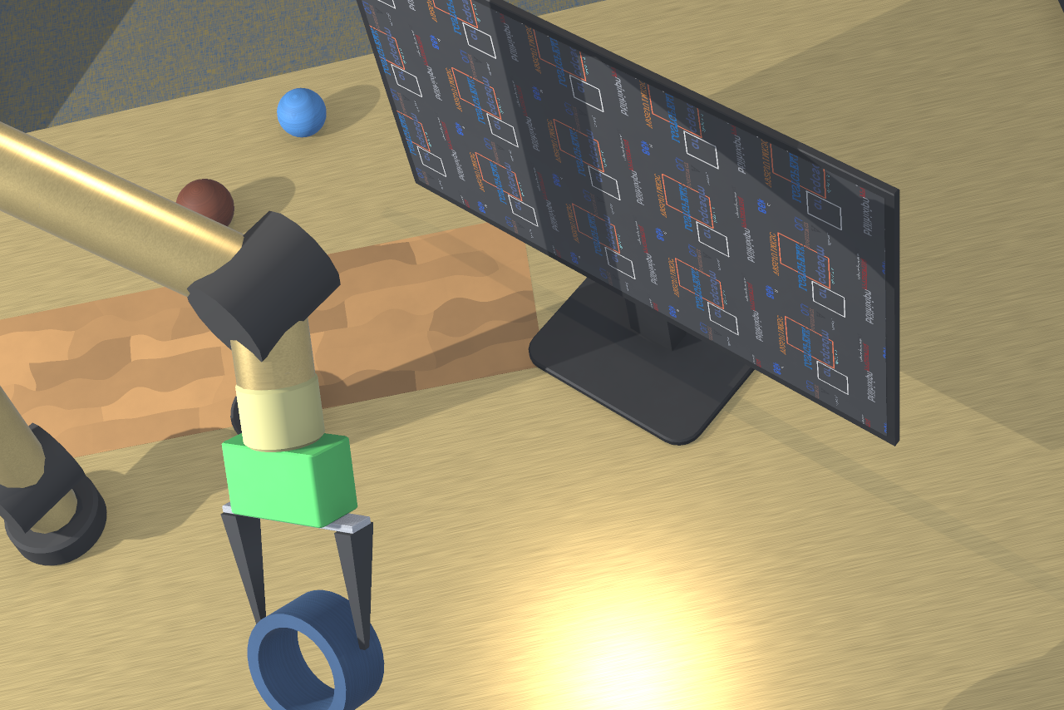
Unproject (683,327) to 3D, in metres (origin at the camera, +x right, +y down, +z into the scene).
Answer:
(0.153, -0.028, 1.933)

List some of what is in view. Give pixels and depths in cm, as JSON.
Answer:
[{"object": "ball", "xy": [301, 112], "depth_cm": 223.8}, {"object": "monitor", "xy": [652, 219], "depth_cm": 180.7}]

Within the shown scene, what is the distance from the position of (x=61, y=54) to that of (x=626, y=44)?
182.4cm

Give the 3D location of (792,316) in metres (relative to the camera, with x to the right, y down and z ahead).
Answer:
(0.240, -0.036, 1.767)

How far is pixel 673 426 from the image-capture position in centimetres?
196.3

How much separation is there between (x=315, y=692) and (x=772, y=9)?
111.6cm

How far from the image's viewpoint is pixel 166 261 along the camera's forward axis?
1387mm

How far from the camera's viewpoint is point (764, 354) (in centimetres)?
186.0

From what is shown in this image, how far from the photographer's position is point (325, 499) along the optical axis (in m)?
1.422

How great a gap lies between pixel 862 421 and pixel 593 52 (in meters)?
0.453

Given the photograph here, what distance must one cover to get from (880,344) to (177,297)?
0.858 metres

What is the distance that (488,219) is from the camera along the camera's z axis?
2049mm

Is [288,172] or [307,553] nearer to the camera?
[307,553]

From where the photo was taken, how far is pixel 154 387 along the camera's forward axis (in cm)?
210.8

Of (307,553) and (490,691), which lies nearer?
(490,691)

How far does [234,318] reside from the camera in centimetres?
136.5

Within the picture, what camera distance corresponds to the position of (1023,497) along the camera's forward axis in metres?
1.867

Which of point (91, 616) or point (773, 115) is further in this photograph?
point (773, 115)
